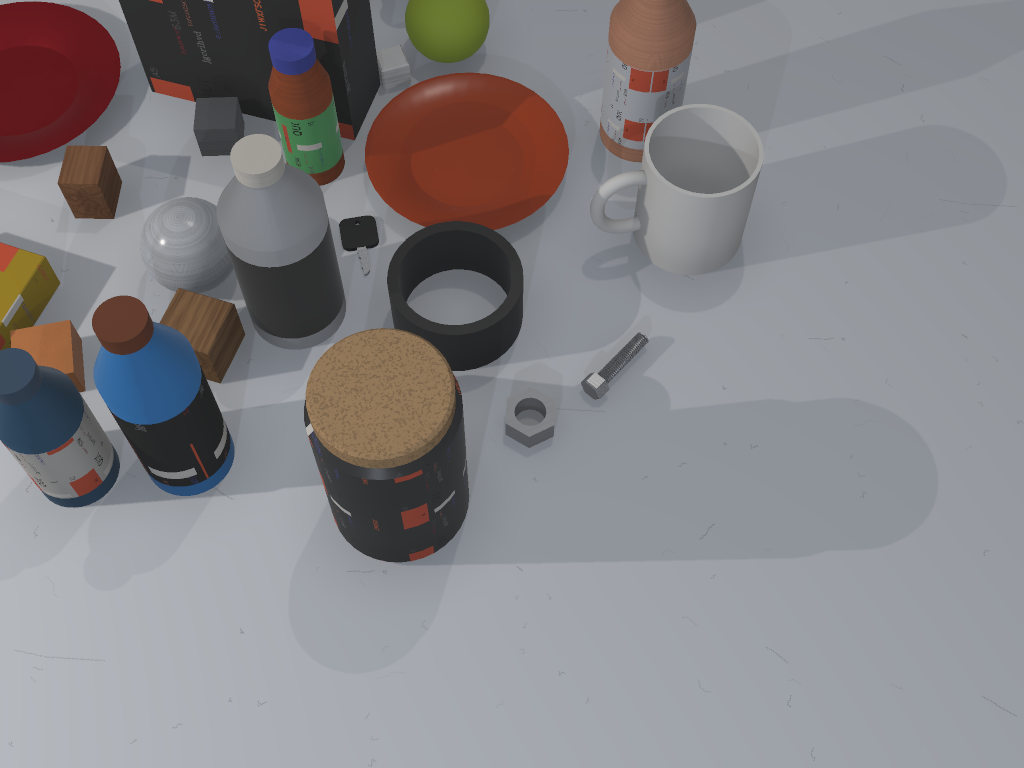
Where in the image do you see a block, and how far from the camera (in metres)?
[207,329], 0.831 metres

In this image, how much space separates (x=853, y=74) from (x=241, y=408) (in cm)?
53.9

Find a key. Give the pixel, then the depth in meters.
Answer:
(359, 237), 0.912 meters

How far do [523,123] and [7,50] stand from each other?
1.362ft

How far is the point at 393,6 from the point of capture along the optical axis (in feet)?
3.367

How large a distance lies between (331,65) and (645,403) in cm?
32.5

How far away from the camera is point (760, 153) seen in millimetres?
838

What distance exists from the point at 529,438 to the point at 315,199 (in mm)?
204

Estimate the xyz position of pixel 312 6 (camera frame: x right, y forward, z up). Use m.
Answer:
(-0.133, 0.844, 0.252)

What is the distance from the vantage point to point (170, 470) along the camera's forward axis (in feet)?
2.570

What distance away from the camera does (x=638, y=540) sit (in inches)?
31.64

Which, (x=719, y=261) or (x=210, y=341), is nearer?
(x=210, y=341)

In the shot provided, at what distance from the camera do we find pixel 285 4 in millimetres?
850

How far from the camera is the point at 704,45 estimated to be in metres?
1.006

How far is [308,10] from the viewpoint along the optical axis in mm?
849

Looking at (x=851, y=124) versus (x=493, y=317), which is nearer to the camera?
(x=493, y=317)

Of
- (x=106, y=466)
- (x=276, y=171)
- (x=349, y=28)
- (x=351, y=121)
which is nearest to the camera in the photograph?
(x=276, y=171)

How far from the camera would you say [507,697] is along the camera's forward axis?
2.478 ft

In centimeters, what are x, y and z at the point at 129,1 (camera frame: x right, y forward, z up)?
(-27.2, 89.6, 27.2)
